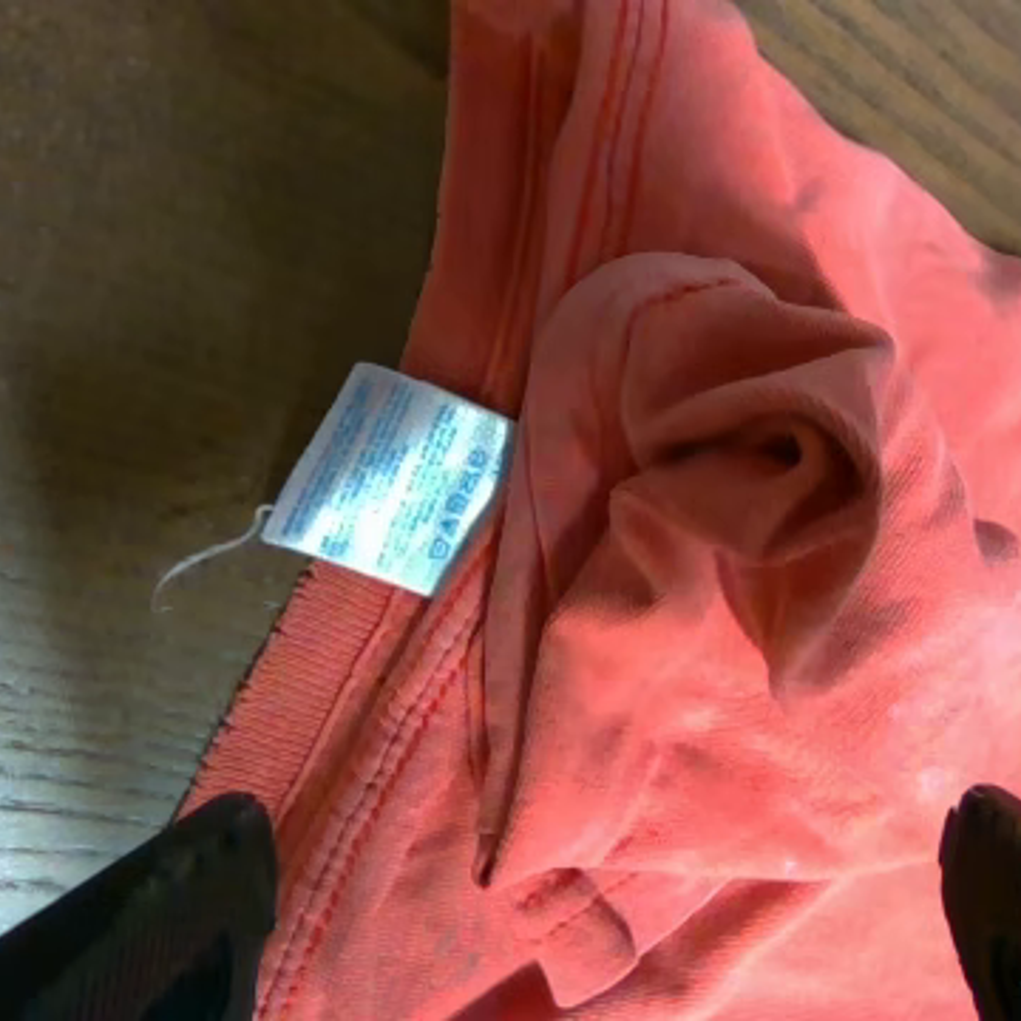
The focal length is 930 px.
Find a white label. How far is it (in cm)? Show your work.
Pixel: (398, 469)
Edge pixels: (355, 568), (434, 389)
Apparent size = √((434 - 355)² + (568 - 389)²) = 196 px
Actual size ≈ 3.0 cm
Depth = focal length · actual size / apparent size = 930 · 3.0 / 196 = 14.2 cm
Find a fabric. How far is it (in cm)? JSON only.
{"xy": [897, 557], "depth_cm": 13.6}
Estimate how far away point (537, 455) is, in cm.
14.4
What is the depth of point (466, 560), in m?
0.14
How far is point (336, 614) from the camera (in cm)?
14.5
